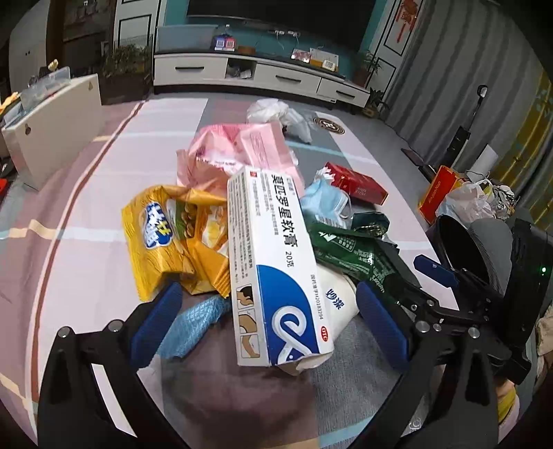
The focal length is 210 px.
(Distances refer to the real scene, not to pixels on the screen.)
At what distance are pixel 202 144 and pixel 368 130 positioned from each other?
6.768 feet

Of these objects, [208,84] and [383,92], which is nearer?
[208,84]

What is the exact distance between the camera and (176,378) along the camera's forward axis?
11.9cm

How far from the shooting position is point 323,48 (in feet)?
4.946

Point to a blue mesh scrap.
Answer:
(193, 325)

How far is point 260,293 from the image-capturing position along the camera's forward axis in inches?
4.17

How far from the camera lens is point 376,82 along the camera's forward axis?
1.839 metres

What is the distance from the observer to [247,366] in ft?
0.457

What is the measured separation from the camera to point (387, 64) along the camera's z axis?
164.2 cm

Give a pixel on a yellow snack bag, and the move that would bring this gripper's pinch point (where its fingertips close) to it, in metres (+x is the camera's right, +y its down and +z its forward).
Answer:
(172,235), offset (-0.064, -0.026, 0.003)

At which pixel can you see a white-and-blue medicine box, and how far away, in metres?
(276, 269), 0.116 metres

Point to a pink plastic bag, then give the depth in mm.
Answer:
(234, 152), 195 mm

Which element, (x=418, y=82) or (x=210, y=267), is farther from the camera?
(x=418, y=82)

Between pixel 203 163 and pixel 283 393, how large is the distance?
214 millimetres

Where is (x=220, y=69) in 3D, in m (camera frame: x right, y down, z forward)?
(-0.381, -1.212, 1.340)

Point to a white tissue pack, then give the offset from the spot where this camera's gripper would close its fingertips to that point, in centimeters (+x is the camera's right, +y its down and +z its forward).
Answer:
[338, 304], offset (5.5, 2.9, 1.9)

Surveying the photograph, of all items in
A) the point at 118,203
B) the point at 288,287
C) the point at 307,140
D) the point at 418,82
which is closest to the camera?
the point at 288,287

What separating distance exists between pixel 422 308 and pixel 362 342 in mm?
82

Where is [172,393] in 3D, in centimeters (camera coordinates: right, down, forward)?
(-7.3, 13.1, 11.0)

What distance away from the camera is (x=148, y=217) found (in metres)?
0.127

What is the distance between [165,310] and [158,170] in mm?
219

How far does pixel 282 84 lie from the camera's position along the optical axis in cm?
154.9
